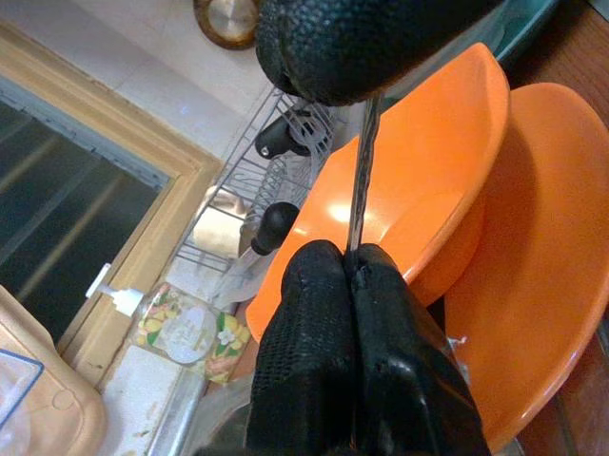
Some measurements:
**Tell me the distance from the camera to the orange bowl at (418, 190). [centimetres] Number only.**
26.7

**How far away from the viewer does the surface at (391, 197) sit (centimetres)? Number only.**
28.4

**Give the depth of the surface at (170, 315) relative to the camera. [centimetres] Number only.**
42.1

